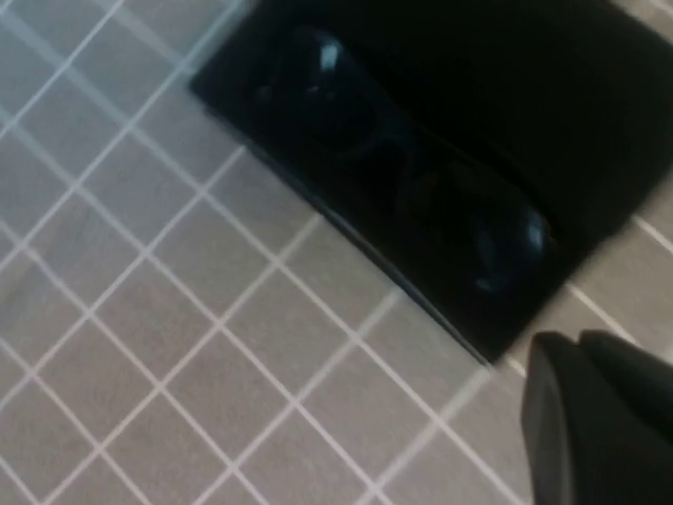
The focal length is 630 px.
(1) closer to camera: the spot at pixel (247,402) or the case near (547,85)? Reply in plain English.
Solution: Out of the spot at pixel (247,402) and the case near (547,85), closest to the camera is the case near (547,85).
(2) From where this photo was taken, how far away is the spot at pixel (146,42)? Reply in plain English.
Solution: The spot at pixel (146,42) is at a depth of 0.303 metres.
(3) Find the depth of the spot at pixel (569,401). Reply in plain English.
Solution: The distance between the lens and the spot at pixel (569,401) is 0.090 metres.
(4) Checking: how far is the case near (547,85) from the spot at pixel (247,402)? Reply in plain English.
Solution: The case near (547,85) and the spot at pixel (247,402) are 0.178 metres apart.
